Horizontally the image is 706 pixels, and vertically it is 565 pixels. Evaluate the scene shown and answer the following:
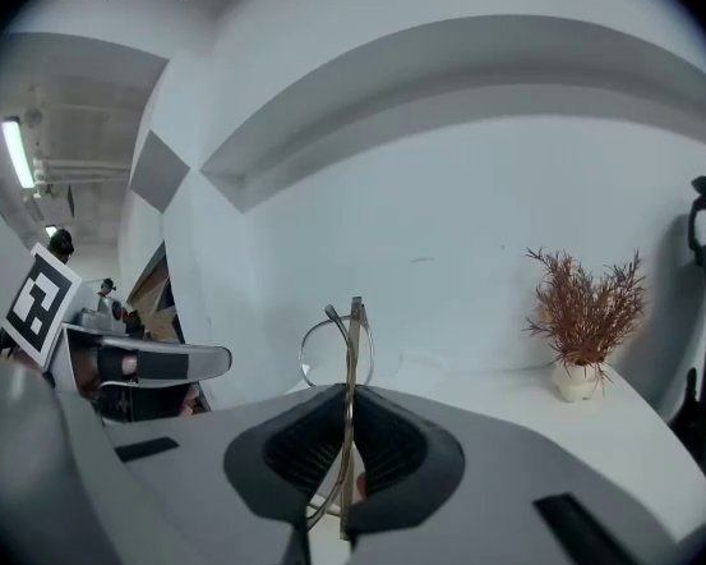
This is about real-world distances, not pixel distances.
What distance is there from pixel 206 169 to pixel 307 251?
45.9 cm

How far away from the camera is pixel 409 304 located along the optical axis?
435 mm

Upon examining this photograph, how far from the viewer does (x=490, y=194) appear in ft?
1.061

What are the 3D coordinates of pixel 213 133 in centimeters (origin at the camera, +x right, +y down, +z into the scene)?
(-42.4, -45.5, 43.1)

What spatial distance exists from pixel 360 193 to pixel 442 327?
0.369 meters

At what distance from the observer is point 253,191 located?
0.595 m

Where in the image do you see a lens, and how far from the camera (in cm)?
(331, 343), 55.2 cm

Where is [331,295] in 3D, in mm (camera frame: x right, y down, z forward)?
(-59, 37, 523)

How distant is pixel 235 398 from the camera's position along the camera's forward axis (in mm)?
531

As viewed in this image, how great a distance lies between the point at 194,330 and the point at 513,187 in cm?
101.7

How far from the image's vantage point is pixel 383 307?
1.519ft

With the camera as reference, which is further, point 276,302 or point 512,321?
point 276,302

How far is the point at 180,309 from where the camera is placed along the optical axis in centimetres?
63.0

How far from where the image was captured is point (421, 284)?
0.415m

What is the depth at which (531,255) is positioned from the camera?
11.98 inches

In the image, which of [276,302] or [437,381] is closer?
[437,381]

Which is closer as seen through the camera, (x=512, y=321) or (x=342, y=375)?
(x=512, y=321)

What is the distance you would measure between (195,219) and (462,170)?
0.732 m
